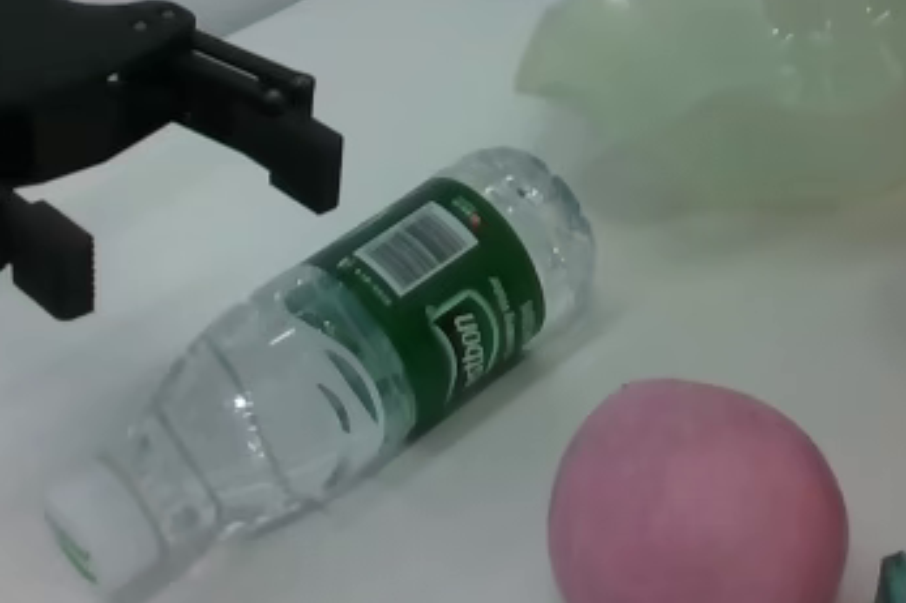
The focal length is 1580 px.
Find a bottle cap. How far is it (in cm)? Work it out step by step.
Pixel: (105, 531)
Edge pixels: (69, 478), (135, 578)
Size in the image = sqrt((135 - 69)^2 + (578 - 478)^2) = 120 px
Real size ≈ 3.2 cm
Depth = focal length * real size / size in the image = 1580 * 3.2 / 120 = 42.1 cm
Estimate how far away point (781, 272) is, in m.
0.50
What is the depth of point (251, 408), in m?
0.44
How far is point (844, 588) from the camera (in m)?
0.36
